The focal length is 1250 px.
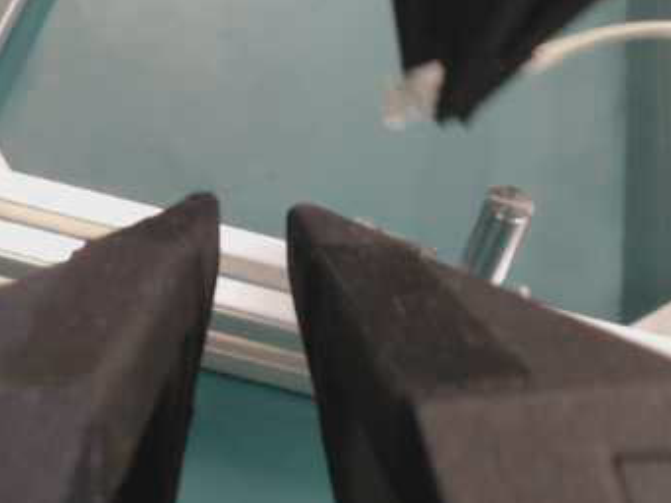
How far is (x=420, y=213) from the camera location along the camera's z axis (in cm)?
41.5

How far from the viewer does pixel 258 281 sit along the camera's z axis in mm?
355

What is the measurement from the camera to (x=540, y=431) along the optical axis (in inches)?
3.00

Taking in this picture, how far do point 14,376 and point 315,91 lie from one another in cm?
36.4

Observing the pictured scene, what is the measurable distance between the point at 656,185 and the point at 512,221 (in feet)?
0.497

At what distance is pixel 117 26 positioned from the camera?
17.47 inches

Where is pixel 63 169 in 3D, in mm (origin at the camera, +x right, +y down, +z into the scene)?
(-87, -26, 397)

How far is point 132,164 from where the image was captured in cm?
40.4

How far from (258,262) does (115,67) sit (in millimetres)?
115

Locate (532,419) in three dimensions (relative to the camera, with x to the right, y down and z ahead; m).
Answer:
(0.012, 0.010, 0.077)

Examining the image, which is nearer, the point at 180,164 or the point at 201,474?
the point at 201,474

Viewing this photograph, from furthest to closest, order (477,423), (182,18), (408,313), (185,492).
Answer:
(182,18) → (185,492) → (408,313) → (477,423)

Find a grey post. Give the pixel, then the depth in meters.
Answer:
(494,232), 0.312 meters

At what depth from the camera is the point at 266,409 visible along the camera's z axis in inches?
14.08

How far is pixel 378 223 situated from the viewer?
0.409 meters

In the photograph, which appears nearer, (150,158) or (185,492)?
(185,492)

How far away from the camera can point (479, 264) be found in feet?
1.063

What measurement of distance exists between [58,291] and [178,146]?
313 mm
